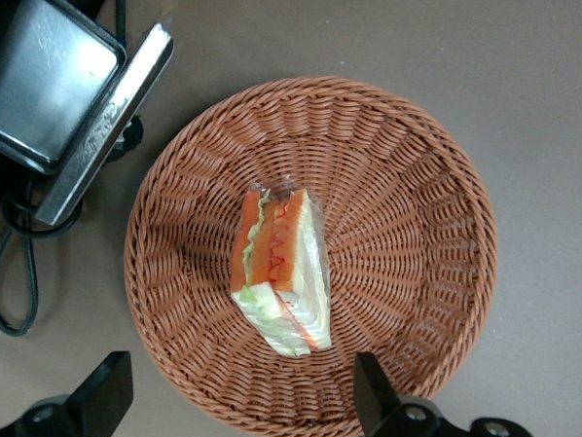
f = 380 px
Prompt: How much distance separates the camera from the basket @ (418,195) in cm? Roughly is fine.
Response: 33

Prompt: Specify the displacement of the fingertips to the sandwich, resolved along the gripper's left-right, up-down and forward-back axes. In cm, please. Roughly is fine.
Response: 2 right / 2 up / 6 forward

Prompt: Is the basket left or right of the robot hand?
Response: right

